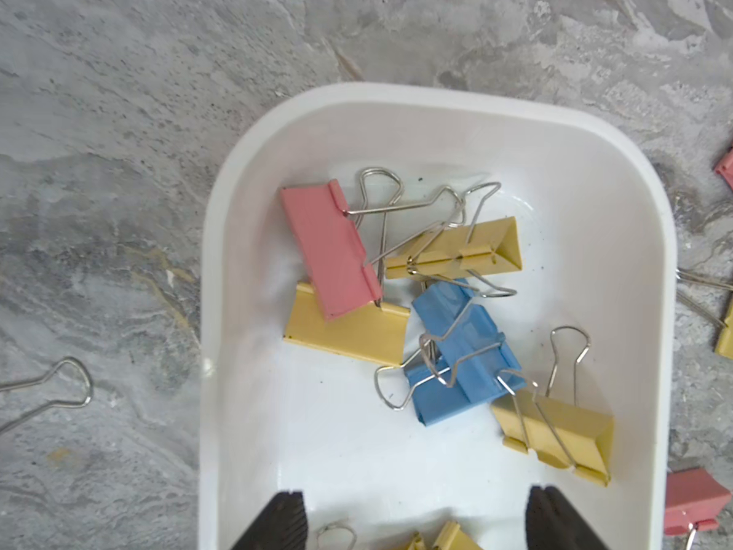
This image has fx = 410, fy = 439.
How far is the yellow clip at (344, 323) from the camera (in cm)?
17.3
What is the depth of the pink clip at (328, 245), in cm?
16.7
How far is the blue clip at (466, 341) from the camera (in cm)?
18.2
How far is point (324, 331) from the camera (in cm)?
17.2
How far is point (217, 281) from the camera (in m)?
0.118
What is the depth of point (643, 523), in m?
0.156
